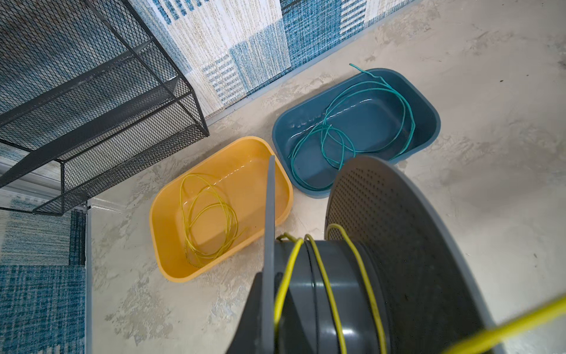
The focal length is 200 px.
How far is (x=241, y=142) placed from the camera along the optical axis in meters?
0.36

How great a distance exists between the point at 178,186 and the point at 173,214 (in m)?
0.06

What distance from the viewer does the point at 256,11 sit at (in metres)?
0.39

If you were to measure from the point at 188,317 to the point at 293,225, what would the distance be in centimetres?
22.9

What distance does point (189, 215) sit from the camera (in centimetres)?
40.2

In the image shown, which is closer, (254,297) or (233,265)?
(254,297)

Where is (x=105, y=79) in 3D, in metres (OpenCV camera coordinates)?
(-0.302, -0.157, 0.362)

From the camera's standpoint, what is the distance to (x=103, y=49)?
1.083 feet

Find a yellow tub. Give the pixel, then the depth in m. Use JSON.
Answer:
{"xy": [159, 245], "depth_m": 0.333}

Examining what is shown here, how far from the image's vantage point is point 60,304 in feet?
1.32

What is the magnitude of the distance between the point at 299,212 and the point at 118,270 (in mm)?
380

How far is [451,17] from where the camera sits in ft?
1.45

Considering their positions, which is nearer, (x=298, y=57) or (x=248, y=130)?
(x=248, y=130)

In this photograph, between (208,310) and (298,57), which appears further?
(298,57)

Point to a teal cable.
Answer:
[352, 122]

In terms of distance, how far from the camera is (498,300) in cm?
25.9

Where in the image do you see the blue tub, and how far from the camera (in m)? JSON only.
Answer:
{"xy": [420, 121], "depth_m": 0.325}

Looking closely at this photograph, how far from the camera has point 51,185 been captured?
1.474ft

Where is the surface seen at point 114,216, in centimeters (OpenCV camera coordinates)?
(-35.7, 9.7, 45.2)

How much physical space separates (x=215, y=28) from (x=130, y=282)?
486 mm
